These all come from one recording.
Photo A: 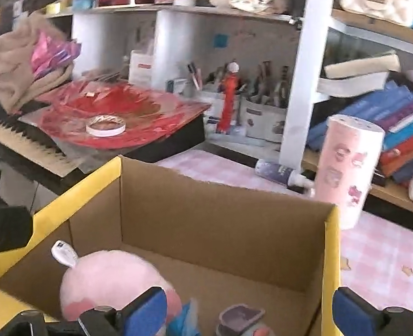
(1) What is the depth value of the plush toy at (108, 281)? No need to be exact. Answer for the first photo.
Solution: 21 cm
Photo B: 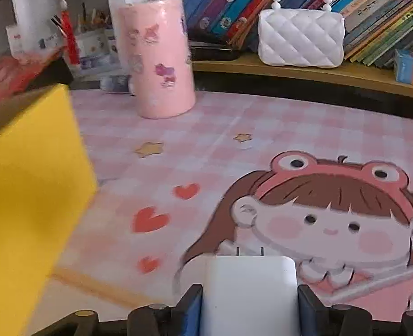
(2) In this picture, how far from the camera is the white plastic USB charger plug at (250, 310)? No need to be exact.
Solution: 11 cm
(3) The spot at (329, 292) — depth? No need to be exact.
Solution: 21 cm
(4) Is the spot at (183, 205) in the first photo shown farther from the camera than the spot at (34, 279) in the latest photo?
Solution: yes
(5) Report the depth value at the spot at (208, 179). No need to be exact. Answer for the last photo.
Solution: 34 cm
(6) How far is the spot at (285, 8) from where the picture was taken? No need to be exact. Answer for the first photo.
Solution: 62 cm
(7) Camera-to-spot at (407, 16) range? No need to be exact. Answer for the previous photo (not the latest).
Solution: 44 cm
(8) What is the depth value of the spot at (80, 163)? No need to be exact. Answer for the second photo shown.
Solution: 32 cm
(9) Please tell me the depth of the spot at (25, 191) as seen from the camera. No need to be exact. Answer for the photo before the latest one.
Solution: 186 cm
